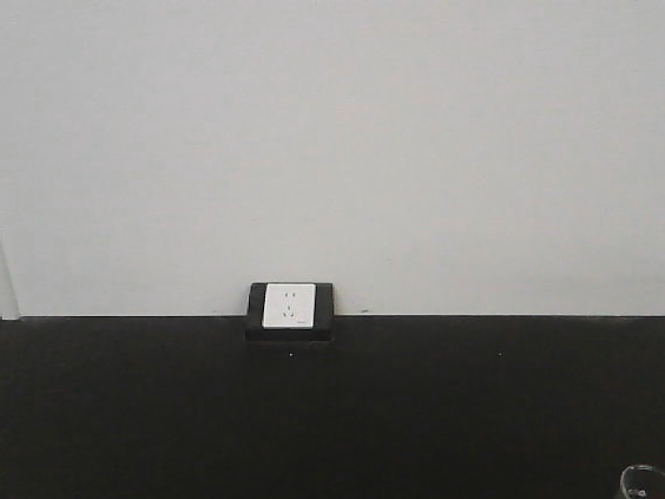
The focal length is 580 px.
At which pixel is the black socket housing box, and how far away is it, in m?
(323, 330), 0.990 m
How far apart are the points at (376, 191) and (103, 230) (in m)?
0.482
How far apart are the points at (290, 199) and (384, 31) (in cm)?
30.6
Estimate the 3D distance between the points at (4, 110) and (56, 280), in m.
0.298
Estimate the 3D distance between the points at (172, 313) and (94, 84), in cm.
40.7
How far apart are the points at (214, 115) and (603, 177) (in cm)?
64.9
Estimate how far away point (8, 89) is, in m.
0.896
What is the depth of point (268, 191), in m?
0.972
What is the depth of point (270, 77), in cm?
90.2
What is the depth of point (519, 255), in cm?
102.5
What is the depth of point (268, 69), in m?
0.898
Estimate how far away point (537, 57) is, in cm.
89.9
